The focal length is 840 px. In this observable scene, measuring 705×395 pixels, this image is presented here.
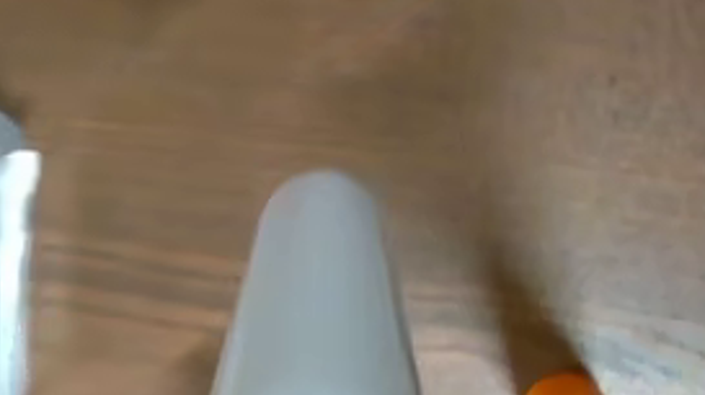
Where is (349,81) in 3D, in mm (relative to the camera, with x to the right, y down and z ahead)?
(-1, -37, 266)

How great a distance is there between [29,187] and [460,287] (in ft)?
0.47

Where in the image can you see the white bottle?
(313, 365)

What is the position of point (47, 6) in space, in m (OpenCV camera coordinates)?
(-0.096, -0.060, 0.257)

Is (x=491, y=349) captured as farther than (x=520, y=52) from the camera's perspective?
Yes

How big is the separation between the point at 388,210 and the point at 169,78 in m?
0.08

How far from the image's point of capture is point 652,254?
28.3 cm

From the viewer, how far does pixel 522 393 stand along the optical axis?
29.5 cm

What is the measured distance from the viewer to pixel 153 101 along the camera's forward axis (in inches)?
10.48

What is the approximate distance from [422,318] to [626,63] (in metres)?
0.10

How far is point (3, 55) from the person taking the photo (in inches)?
10.23

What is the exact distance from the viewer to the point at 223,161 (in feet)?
0.89

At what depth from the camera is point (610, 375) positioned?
294mm

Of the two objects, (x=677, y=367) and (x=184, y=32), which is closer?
(x=184, y=32)

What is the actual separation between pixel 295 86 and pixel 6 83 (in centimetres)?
9.3

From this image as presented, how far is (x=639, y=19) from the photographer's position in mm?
265

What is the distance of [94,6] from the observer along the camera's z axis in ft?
0.85
